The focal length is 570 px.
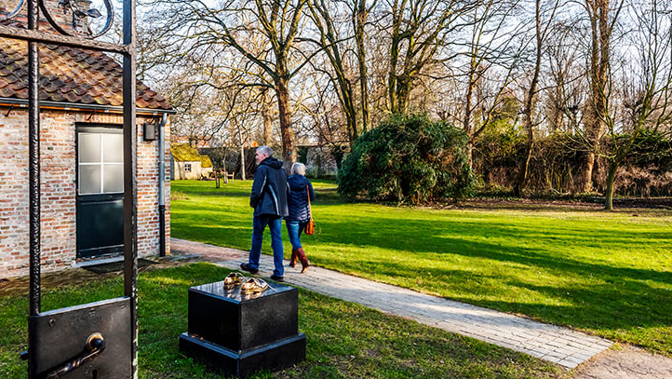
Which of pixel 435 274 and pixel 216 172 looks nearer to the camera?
pixel 435 274

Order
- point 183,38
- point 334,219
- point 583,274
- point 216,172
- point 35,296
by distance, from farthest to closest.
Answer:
point 216,172
point 183,38
point 334,219
point 583,274
point 35,296

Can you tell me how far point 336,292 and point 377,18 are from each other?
1881 centimetres

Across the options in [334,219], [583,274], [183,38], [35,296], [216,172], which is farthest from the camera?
[216,172]

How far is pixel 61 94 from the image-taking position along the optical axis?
9168mm

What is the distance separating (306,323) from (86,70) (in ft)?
21.8

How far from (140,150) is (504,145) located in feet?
62.3

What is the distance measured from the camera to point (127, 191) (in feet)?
7.60

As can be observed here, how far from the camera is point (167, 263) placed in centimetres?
990

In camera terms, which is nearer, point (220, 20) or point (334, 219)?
point (334, 219)

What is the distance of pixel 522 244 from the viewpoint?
1209 cm

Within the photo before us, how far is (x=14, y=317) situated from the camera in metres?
6.69

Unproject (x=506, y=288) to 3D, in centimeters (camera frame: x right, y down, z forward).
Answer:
(251, 143, 819)

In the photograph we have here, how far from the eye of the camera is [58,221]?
9.33 metres

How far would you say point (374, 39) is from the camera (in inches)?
1006

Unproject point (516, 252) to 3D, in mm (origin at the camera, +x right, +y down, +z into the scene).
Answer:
(3589, 1243, 11080)

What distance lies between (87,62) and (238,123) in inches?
514

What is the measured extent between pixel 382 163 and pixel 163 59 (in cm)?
878

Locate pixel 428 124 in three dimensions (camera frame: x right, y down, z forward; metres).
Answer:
(3.55, -2.49, 21.23)

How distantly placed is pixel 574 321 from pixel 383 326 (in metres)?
2.30

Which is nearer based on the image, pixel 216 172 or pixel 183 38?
pixel 183 38

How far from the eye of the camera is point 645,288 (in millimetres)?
8158

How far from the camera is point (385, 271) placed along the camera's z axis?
939cm
